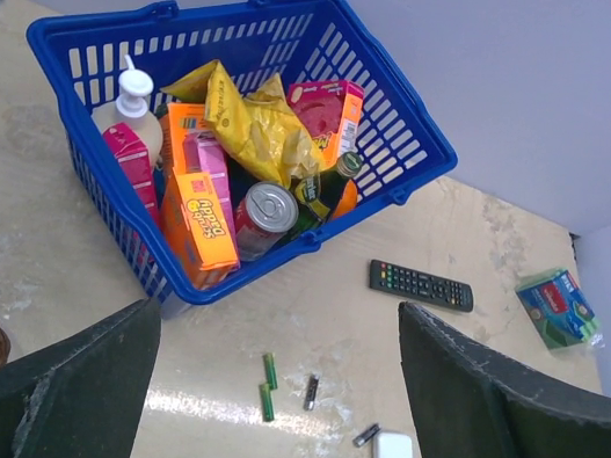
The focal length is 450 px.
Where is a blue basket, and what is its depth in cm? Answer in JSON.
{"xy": [304, 35], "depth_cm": 62.4}
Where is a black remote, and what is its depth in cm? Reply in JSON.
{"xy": [392, 278], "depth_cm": 68.4}
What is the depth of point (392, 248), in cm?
73.3
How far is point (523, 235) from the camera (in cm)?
89.9
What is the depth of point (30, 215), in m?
0.512
